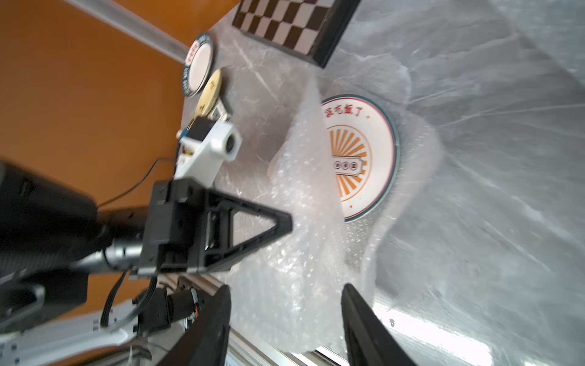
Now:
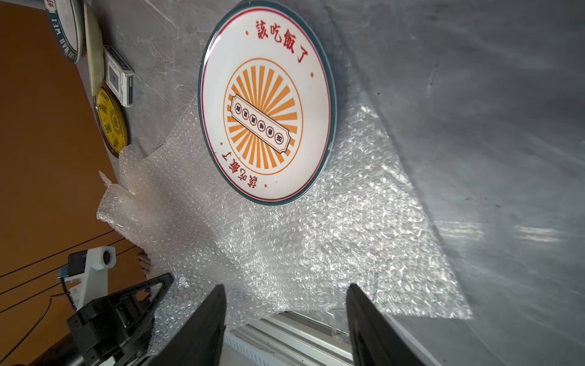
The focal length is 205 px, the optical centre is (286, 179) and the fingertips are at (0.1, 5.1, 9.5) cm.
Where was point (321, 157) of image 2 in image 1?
[379, 193]
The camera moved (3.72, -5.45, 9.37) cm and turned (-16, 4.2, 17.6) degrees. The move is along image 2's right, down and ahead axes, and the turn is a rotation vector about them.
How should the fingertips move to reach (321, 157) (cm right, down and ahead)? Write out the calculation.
Same point in image 1: (379, 193)
Lens distortion: small, but non-square pixels can throw off triangulation
Estimated depth ≈ 19.2 cm
Right of the camera ≈ 3.3 cm
Down from the camera ≈ -1.9 cm
Offset = (right, down, depth) - fingertips = (3.3, -1.9, 19.2) - (0.1, 5.1, 9.5) = (3.2, -7.0, 9.7) cm
Between the fingers? no
